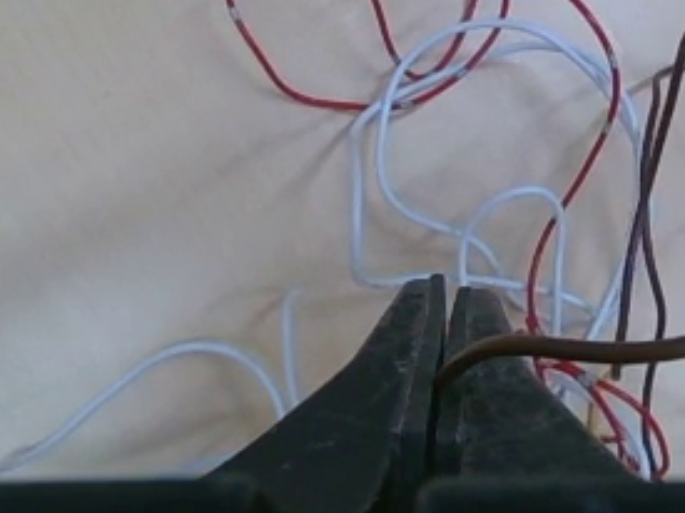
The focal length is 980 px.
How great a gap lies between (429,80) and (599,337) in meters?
0.07

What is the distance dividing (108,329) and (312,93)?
0.07m

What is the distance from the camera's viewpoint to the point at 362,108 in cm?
22.1

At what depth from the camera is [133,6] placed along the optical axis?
0.22 m

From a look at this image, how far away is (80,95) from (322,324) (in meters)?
0.07

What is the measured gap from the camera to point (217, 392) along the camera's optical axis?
217 millimetres

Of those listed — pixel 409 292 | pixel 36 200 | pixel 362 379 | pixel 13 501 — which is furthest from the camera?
pixel 36 200

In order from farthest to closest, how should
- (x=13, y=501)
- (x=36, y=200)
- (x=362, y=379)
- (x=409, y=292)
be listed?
(x=36, y=200), (x=409, y=292), (x=362, y=379), (x=13, y=501)

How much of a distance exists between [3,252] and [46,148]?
0.91 inches

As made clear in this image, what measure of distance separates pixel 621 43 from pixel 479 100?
39mm

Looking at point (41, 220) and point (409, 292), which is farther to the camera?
point (41, 220)

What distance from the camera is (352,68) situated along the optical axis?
22.1 cm

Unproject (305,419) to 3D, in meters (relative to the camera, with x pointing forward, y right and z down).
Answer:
(0.095, -0.003, 0.015)

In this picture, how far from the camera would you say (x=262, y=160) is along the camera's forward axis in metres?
0.22

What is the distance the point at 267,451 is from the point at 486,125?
0.495ft

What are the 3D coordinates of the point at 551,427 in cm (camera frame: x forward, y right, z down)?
(8.9, 1.9, 1.6)

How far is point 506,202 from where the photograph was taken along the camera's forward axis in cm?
22.5

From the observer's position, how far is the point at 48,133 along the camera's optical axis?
0.701 ft

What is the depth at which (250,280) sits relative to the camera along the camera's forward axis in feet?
0.71

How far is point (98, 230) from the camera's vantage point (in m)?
0.21

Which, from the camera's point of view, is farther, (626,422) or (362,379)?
(626,422)

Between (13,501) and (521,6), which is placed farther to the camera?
(521,6)

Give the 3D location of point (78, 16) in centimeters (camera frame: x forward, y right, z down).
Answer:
(21.5, -5.5, -5.1)
